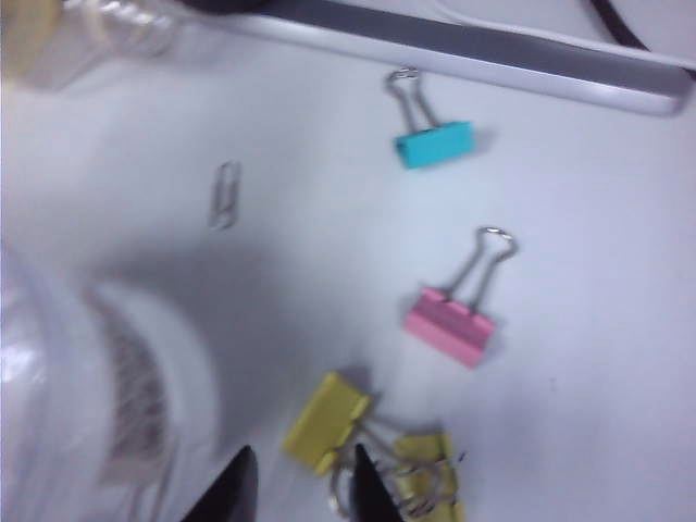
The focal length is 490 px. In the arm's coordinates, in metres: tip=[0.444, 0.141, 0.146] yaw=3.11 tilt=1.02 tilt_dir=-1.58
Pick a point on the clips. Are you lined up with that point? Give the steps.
Clips: at (327, 422)
Going straight down, the gripper lands at: (332, 472)
Offset right in the picture ≈ -0.002 m
Offset up in the picture ≈ 0.013 m
Picture right, in the arm's axes = (cos(yaw), sin(yaw)) = (cos(3.11), sin(3.11)) = (-1.000, 0.032)
Picture up, in the arm's axes = (-sin(yaw), cos(yaw)) = (-0.032, -1.000)
Move = offset right × picture right + offset up × picture up = -0.002 × (-1.000, 0.032) + 0.013 × (-0.032, -1.000) = (0.002, -0.013) m
Goal = tip + move = (0.444, 0.141) + (0.002, -0.013) = (0.446, 0.128) m
Length of the move = √(0.002² + (-0.013)²) = 0.013 m
Lined up (within 0.02 m)? 0.013 < 0.02, so yes
